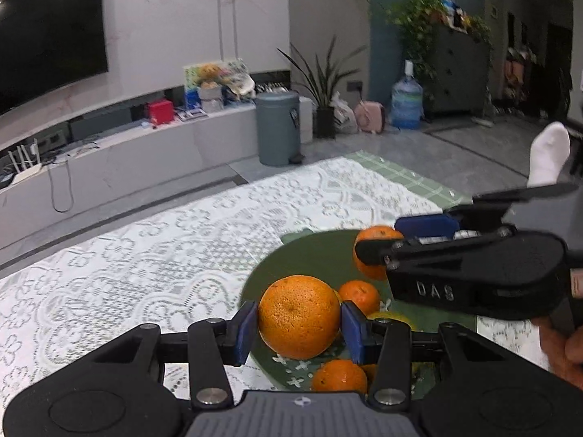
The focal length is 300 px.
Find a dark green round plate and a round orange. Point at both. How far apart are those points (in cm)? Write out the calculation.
Dark green round plate: at (321, 255), depth ≈ 31.2 cm
Round orange: at (360, 291), depth ≈ 25.2 cm
Gap in the image plane ≈ 4.0 cm
Depth gap = 31.2 − 25.2 = 6.0 cm
Total distance = √(gap in the image plane² + depth gap²) = √(4.0² + 6.0²) = 7.2 cm
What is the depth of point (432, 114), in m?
2.498
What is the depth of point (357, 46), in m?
2.057
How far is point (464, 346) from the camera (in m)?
0.082
